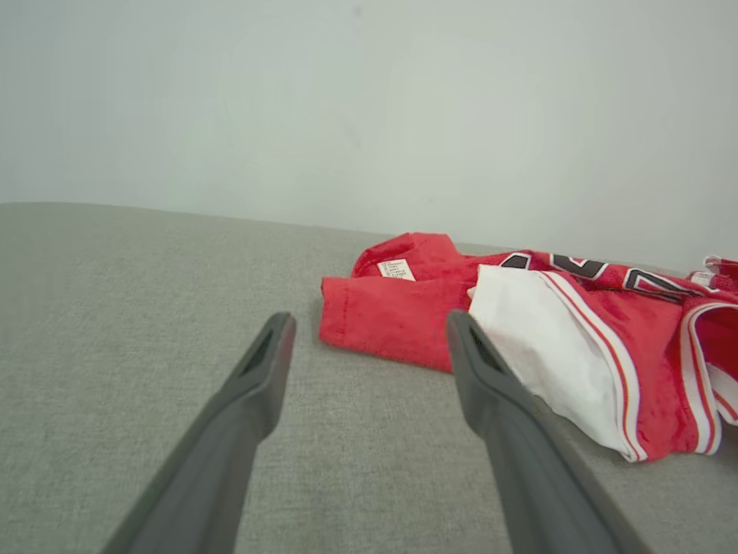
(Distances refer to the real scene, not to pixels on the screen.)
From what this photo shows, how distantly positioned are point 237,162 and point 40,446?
491 millimetres

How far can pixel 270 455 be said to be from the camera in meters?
0.185

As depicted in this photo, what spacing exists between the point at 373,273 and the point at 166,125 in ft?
1.426

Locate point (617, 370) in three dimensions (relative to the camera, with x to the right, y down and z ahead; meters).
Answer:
(0.152, 0.057, 0.235)

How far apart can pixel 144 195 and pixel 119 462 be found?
0.520 meters

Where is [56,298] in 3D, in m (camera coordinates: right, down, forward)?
(-0.210, 0.015, 0.244)

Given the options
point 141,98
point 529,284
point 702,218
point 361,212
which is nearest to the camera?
point 529,284

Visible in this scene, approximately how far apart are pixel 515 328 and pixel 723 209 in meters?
0.946

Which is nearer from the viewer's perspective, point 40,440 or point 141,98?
point 40,440

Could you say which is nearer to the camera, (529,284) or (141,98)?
(529,284)

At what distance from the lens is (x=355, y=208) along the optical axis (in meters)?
0.661

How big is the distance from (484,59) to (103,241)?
1.886ft

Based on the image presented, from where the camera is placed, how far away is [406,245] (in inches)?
13.52

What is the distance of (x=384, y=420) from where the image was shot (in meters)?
0.215

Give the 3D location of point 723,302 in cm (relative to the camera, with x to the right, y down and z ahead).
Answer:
(24.2, 1.7, 25.7)

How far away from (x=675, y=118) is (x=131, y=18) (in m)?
0.920

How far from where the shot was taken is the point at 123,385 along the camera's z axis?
0.199 m

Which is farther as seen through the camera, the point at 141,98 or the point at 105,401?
the point at 141,98

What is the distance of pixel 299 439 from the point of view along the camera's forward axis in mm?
195

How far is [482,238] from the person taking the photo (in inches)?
29.67

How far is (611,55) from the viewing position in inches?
24.19

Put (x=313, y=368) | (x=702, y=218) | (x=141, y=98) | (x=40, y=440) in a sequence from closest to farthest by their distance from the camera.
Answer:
(x=40, y=440) < (x=313, y=368) < (x=141, y=98) < (x=702, y=218)

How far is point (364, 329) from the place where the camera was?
24.6cm
